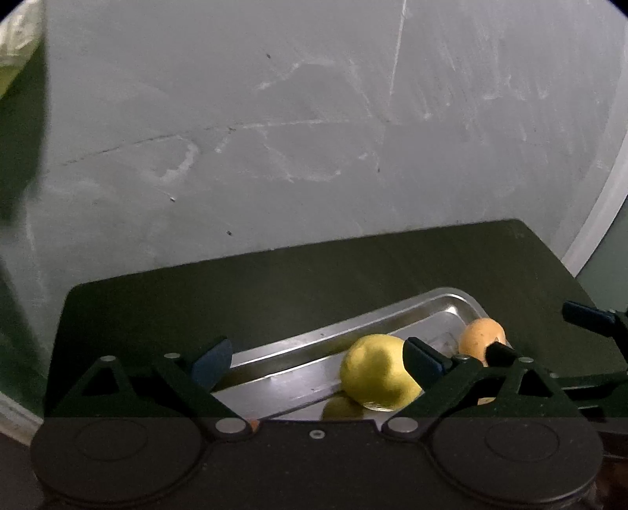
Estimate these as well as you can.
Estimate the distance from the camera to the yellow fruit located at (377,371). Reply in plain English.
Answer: The camera sees the yellow fruit located at (377,371) at a depth of 6.3in.
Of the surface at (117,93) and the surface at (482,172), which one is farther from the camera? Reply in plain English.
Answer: Of the surface at (482,172) and the surface at (117,93), the one sitting further away is the surface at (482,172).
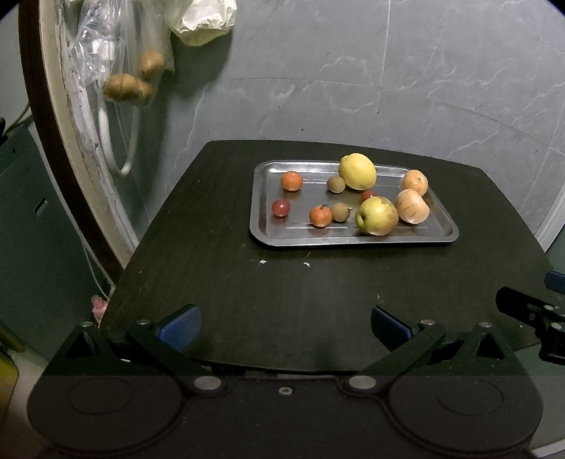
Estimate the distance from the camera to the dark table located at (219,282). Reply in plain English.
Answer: The camera sees the dark table located at (219,282) at a depth of 10.9in.
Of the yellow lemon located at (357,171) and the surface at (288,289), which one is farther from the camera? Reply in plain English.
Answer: Of the surface at (288,289) and the yellow lemon located at (357,171), the one sitting further away is the yellow lemon located at (357,171).
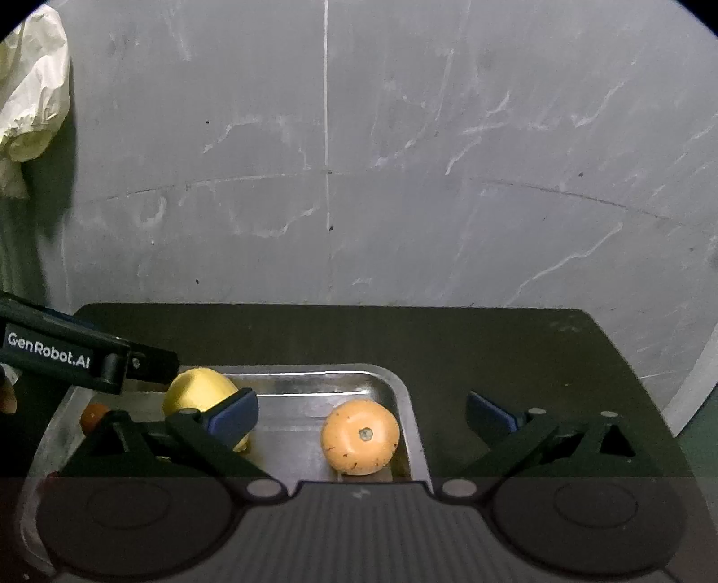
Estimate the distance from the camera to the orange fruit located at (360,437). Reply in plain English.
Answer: The camera sees the orange fruit located at (360,437) at a depth of 6.7in.
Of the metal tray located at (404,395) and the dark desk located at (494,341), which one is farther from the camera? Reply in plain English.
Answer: Of the dark desk located at (494,341) and the metal tray located at (404,395), the one sitting further away is the dark desk.
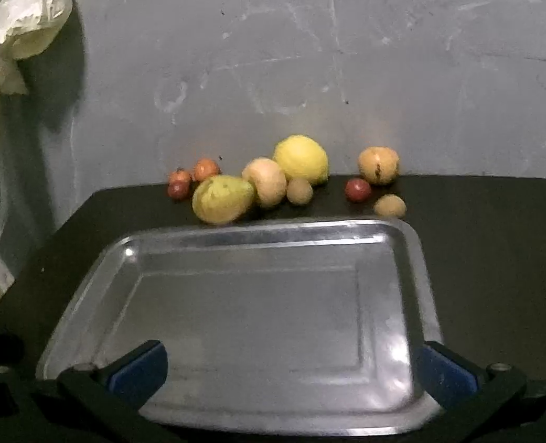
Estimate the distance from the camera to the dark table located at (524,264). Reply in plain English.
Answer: The camera sees the dark table located at (524,264) at a depth of 11.8in.
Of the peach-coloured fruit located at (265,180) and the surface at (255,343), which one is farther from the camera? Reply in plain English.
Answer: Of the surface at (255,343) and the peach-coloured fruit located at (265,180), the one sitting further away is the peach-coloured fruit located at (265,180).
